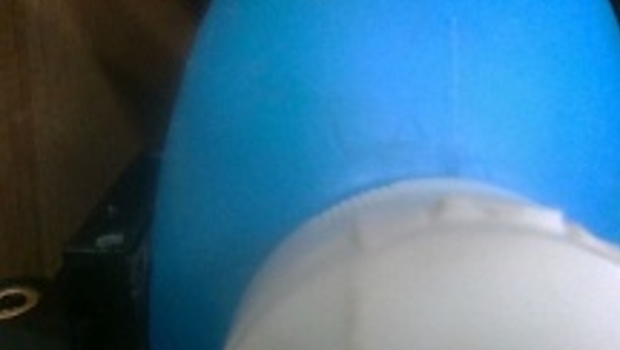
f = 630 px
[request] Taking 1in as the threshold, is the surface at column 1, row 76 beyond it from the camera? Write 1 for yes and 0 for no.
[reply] 1
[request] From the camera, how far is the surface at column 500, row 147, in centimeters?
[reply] The camera is 6.2cm from the surface at column 500, row 147.
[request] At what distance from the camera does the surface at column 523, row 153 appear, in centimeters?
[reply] Maybe 6.3cm.
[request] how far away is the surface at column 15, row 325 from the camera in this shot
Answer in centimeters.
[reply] Looks like 6.6cm.
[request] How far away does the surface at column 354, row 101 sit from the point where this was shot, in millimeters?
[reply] Roughly 62mm.
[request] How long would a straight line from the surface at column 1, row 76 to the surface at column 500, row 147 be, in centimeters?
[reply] roughly 5.6cm
